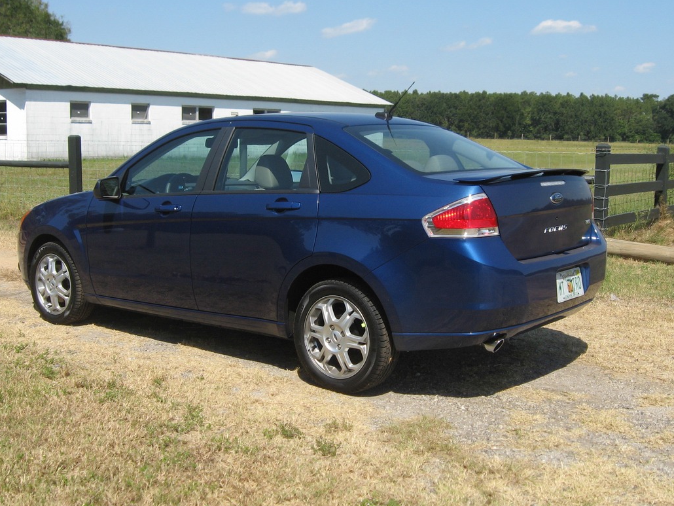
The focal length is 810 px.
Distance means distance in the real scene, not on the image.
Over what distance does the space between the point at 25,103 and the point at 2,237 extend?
2005 centimetres

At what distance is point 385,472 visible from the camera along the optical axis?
374 centimetres

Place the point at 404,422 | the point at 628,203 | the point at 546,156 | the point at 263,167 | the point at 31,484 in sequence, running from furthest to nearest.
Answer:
the point at 546,156, the point at 628,203, the point at 263,167, the point at 404,422, the point at 31,484

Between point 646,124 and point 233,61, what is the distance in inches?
932

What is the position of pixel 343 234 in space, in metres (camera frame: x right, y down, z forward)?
(0.04, -0.11, 4.78)

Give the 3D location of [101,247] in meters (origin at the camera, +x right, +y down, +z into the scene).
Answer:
(-1.80, -0.04, 6.21)

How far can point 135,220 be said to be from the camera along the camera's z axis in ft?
19.6

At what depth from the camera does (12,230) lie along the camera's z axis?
12584 mm

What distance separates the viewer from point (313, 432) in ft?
14.1

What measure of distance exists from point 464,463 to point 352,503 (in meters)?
0.70

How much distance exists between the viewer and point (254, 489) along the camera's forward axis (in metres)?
3.54

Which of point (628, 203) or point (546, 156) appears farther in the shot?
point (546, 156)

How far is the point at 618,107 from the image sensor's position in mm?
63070

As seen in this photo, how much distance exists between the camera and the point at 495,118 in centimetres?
6427

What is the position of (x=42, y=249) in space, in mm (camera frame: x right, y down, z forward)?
(-2471, -33, 6784)

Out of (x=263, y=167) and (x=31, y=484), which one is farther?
(x=263, y=167)

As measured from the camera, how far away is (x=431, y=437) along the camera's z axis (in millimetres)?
4197

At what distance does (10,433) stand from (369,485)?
1841 mm

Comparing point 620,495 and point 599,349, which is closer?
point 620,495

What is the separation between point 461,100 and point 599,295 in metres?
59.1

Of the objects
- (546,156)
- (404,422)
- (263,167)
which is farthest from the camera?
(546,156)

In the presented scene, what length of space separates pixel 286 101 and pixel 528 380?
35789 millimetres

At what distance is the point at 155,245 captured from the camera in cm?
583
